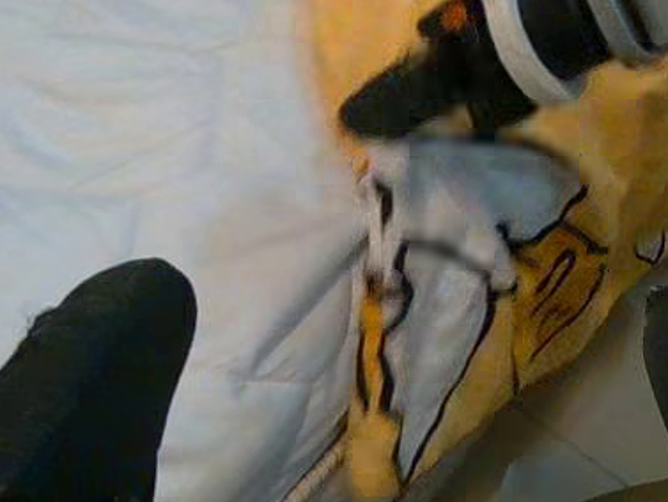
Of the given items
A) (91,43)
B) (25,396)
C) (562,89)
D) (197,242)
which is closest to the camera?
(25,396)

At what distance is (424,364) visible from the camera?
35.7 cm

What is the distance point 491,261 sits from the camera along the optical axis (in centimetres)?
37.2

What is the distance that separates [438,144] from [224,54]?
5.16 inches

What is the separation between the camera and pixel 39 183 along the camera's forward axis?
1.097ft

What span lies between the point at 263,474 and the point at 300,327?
0.066 m

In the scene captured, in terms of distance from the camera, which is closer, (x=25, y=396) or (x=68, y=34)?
(x=25, y=396)

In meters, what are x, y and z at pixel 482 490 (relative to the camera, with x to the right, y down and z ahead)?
(0.185, 0.298, 0.892)

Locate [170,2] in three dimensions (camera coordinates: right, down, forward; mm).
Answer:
(-95, -144, 420)

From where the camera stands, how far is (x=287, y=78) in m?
0.389

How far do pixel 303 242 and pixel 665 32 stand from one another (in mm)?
170

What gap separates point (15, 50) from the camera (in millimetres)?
385

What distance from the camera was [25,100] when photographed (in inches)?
14.35

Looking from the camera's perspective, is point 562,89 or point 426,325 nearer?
point 562,89

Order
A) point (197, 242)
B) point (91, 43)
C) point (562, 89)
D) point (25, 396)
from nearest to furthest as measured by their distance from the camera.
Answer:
point (25, 396) → point (562, 89) → point (197, 242) → point (91, 43)

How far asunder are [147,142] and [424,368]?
0.175 m

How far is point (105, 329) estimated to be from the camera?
3.07 inches

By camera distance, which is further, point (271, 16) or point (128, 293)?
point (271, 16)

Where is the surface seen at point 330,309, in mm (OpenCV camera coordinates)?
(-1, 27, 329)

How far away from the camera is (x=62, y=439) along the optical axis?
0.065 m

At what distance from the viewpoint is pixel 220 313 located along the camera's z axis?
0.305 m

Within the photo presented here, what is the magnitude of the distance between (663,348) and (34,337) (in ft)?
0.258

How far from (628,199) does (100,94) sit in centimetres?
35.3
